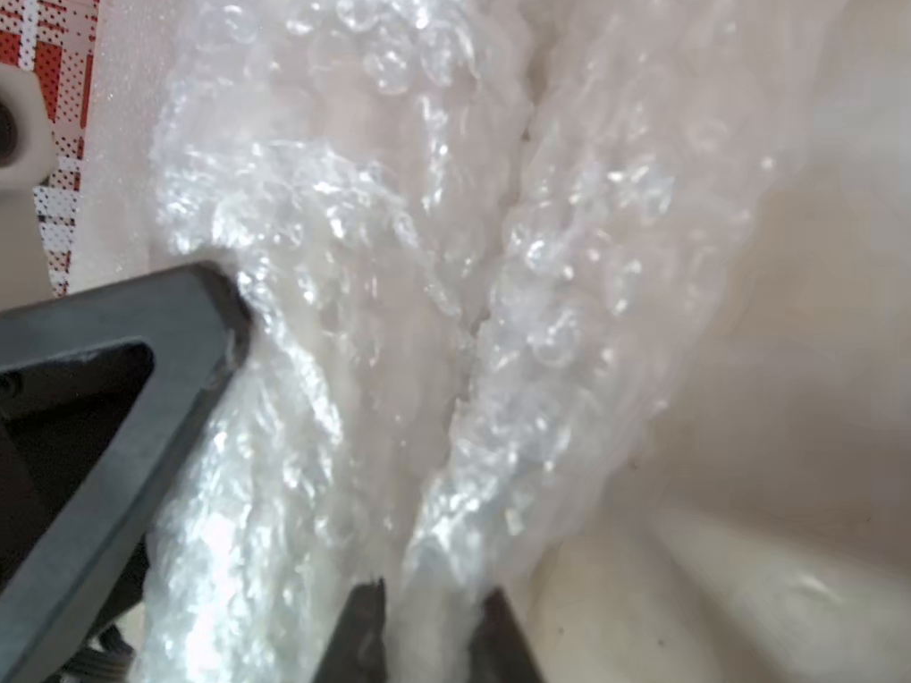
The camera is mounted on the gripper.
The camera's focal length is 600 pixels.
Operator: Hey, is the hand aimed at the bubble wrap at <463, 3> to within about 5 cm? Yes or no?
Robot: no
